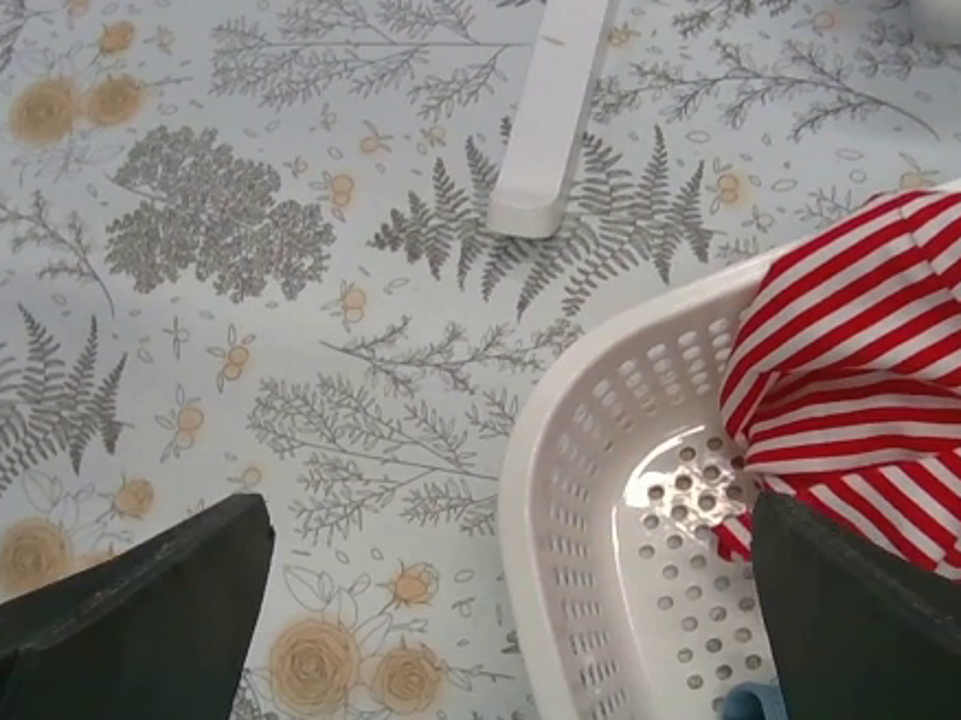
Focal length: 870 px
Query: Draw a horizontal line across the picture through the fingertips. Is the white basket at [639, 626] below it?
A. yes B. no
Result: A.
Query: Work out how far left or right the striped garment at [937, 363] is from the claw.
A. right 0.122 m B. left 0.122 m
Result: A.
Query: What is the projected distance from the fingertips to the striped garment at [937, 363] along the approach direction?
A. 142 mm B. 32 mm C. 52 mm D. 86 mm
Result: D.
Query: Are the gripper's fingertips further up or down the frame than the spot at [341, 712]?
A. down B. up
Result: B.
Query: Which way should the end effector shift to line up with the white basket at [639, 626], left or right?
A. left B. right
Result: B.
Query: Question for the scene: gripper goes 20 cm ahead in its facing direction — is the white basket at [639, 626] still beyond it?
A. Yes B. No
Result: B.
